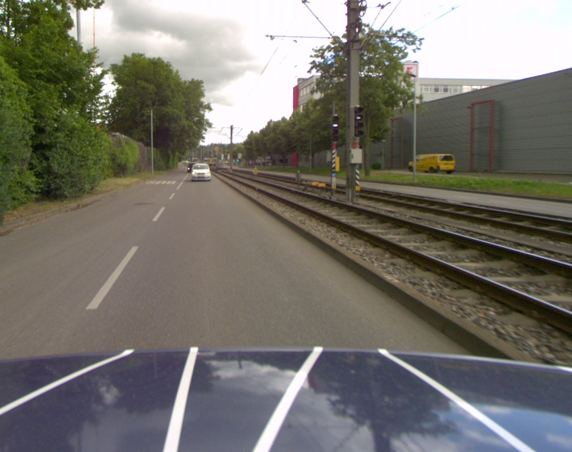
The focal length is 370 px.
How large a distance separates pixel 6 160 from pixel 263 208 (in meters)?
7.50

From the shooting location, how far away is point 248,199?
15398 mm

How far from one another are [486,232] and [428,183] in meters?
19.9

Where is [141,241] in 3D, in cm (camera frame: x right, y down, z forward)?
(-318, 37, 765)

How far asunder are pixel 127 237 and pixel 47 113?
243 inches

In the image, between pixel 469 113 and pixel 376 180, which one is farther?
pixel 469 113

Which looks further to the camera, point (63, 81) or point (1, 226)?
point (63, 81)

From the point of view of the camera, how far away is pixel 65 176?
11.5 meters

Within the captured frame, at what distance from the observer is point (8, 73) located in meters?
9.10

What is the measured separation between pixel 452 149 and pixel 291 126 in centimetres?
3610

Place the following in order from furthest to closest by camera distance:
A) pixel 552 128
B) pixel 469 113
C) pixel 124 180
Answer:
pixel 469 113 > pixel 552 128 > pixel 124 180

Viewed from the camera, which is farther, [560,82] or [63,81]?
[560,82]

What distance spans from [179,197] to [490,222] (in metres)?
11.6

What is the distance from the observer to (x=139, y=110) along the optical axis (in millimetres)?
43471

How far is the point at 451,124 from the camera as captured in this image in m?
49.3

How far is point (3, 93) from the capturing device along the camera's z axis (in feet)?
24.7

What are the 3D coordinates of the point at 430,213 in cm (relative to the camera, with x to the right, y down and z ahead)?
(381, -46, 1178)

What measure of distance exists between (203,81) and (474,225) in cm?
5729

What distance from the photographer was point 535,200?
20331 millimetres

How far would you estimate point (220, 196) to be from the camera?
17395mm

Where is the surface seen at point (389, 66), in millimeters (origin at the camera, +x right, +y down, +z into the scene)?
(9467, -15420, 36904)

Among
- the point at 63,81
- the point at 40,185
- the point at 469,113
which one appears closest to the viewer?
the point at 40,185

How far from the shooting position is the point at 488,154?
44.6 meters
